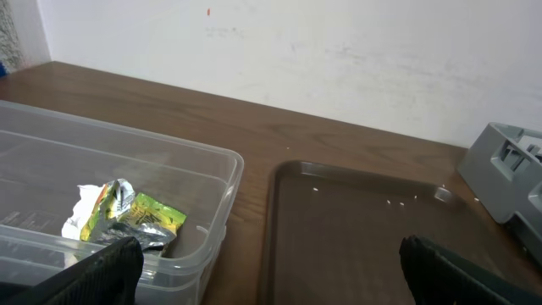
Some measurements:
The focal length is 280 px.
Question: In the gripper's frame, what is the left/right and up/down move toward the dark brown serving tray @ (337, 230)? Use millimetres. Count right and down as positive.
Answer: (78, 156)

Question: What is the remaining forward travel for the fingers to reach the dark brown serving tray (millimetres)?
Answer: 185

